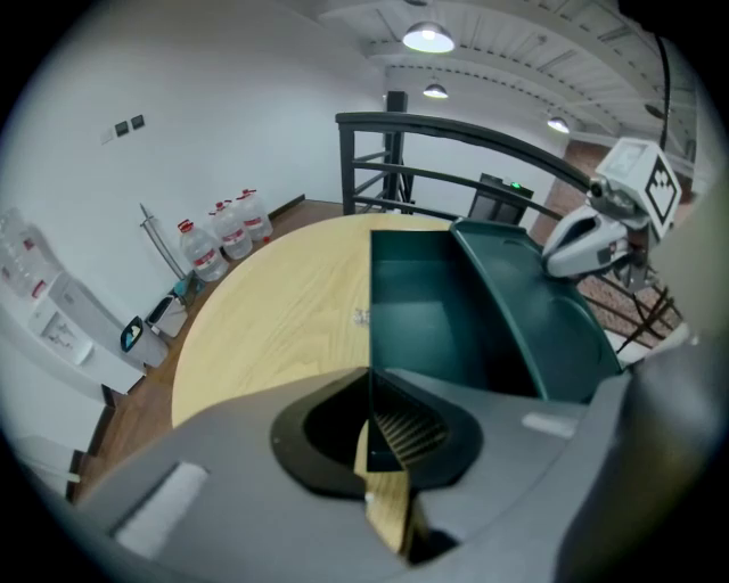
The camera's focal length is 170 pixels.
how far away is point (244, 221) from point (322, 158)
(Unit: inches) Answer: Approximately 65.6 in.
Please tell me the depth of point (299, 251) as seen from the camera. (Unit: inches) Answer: Its depth is about 10.9 in.
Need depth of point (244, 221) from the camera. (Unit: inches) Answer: 51.8 in from the camera.
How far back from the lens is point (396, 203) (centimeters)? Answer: Somewhere near 78.8 cm.
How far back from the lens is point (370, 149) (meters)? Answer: That's 2.769 m.
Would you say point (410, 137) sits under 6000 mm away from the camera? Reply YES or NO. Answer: YES
